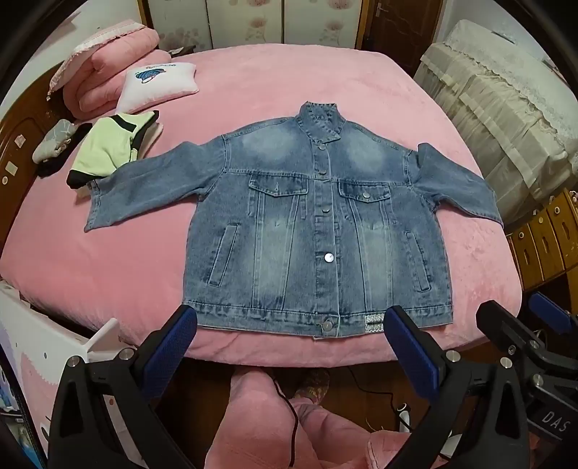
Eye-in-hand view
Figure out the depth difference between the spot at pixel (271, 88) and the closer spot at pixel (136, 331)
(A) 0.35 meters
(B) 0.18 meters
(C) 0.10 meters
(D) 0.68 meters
A
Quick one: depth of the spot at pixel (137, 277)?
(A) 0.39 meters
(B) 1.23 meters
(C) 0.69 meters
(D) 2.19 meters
A
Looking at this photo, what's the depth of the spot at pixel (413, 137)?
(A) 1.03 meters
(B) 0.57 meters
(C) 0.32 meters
B
